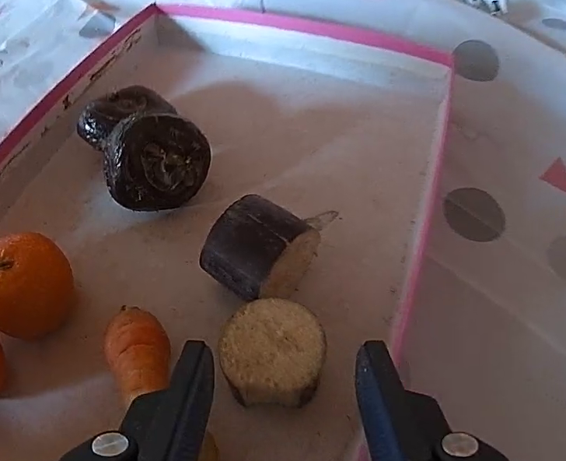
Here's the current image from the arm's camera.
### Check the photo: how much farther is the spot at pixel column 10, row 40 than the cut chunk seen at column 271, row 353? Reply in plain English.
Measured from the camera, the spot at pixel column 10, row 40 sits behind the cut chunk seen at column 271, row 353 by 17.4 cm.

### Compare the depth of the spot at pixel column 11, row 196 and the tray seen at column 423, row 228; which is closer to the camera? Reply in plain English.
Out of the spot at pixel column 11, row 196 and the tray seen at column 423, row 228, closest to the camera is the tray seen at column 423, row 228.

### For this image, determine the depth of the spot at pixel column 497, row 297. Reply in plain English.
The range from the camera to the spot at pixel column 497, row 297 is 18.2 cm.

### Distance of the spot at pixel column 325, row 239 from the lens? Reply in plain English.
The spot at pixel column 325, row 239 is at a depth of 19.5 cm.

### how far apart the tray seen at column 423, row 228 and the cut chunk seen at column 271, row 353
Reply in plain English.
In the real scene, the tray seen at column 423, row 228 and the cut chunk seen at column 271, row 353 are separated by 7.0 cm, point to point.

### Is it the spot at pixel column 220, row 192 or the spot at pixel column 414, row 410 that's farther from the camera? Reply in plain English.
Between the spot at pixel column 414, row 410 and the spot at pixel column 220, row 192, the one that lies farther from the camera is the spot at pixel column 220, row 192.

### What distance separates the spot at pixel column 214, row 409 from the camera? Reply in plain English.
Along the camera's viewing axis, the spot at pixel column 214, row 409 is 15.4 cm out.

